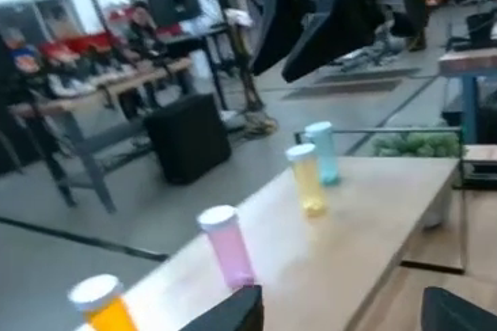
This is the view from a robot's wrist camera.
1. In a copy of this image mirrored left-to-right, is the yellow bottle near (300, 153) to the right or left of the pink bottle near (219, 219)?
left
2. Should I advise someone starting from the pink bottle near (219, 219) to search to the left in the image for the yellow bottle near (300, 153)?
no
